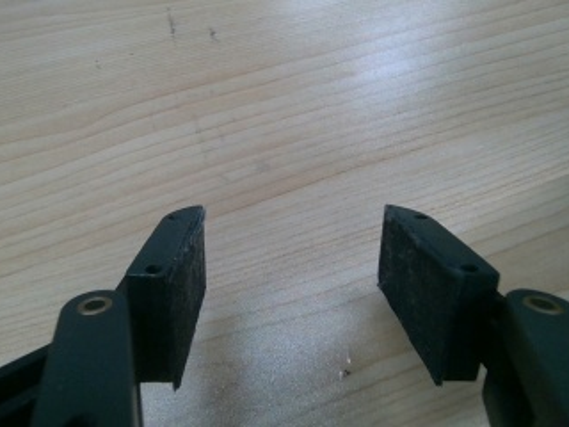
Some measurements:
Input: please estimate depth for the surface at x=436, y=102
In centimeters, please. Leave out the unit.
Output: 17.5
Input: How far are the surface at x=41, y=95 and the surface at x=280, y=130 from each other? In centimeters, please. Leave out the unit.
Output: 12.5
Input: At what distance from the camera does the surface at x=493, y=381 appear? In centimeters, please. Leave out the unit.
Output: 7.1
Input: Checking: how far is the surface at x=63, y=146 from the surface at x=136, y=278? In centimeters, please. Leave out the unit.
Output: 12.7
Input: what is distance between the surface at x=436, y=102 and the surface at x=493, y=381
In centimeters, please. Leave out the unit.
Output: 13.4
Input: The surface at x=136, y=278 and the surface at x=63, y=146: which one is nearer to the camera?
Output: surface at x=136, y=278
Input: What's the z-distance of the surface at x=41, y=173 from the camera? In centimeters, please. Leave out the unit.
Output: 15.7
